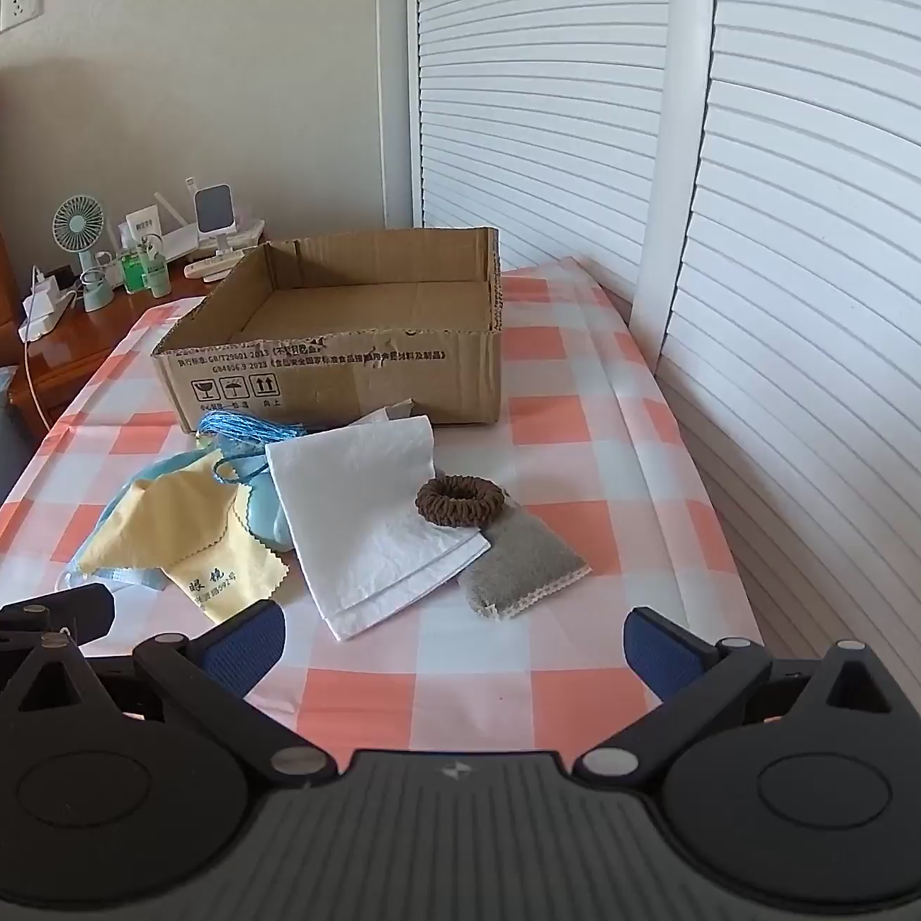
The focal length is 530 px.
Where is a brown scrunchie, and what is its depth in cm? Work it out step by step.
Position in the image: (448, 500)
Opposite edges: (416, 500), (504, 502)
Size in pixels = sqrt((504 - 416)^2 + (502 - 500)^2) = 88 px
True size: about 4.8 cm
Distance from the camera = focal length * true size / size in pixels = 530 * 4.8 / 88 = 28.9 cm
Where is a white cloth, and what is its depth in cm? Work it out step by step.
Position in the image: (369, 555)
Opposite edges: (332, 431), (414, 600)
Size in pixels = sqrt((414 - 332)^2 + (600 - 431)^2) = 188 px
True size: about 10.3 cm
Distance from the camera = focal length * true size / size in pixels = 530 * 10.3 / 188 = 29.0 cm
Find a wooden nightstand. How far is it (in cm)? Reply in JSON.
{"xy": [66, 356], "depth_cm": 61.5}
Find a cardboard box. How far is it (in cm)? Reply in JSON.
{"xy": [326, 302], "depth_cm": 50.9}
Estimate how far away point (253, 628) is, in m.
0.117
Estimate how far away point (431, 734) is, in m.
0.222
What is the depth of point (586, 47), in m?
0.422
